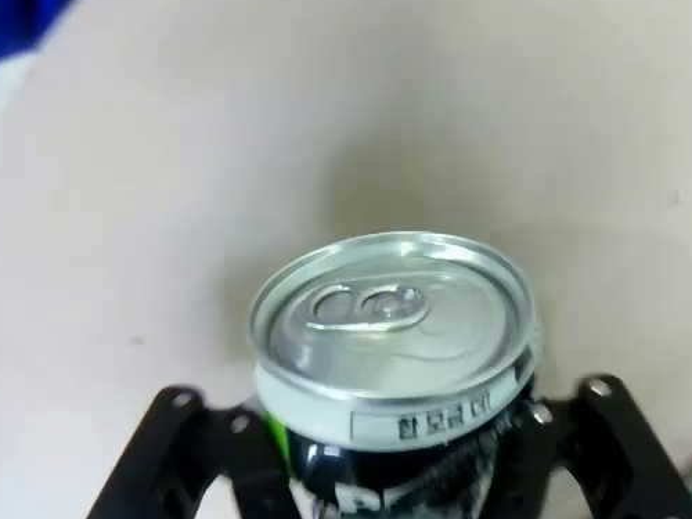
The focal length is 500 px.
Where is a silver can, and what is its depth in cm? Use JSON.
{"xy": [396, 339], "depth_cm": 10.2}
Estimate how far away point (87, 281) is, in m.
0.16
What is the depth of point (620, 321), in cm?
16.3
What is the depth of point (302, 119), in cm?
14.4
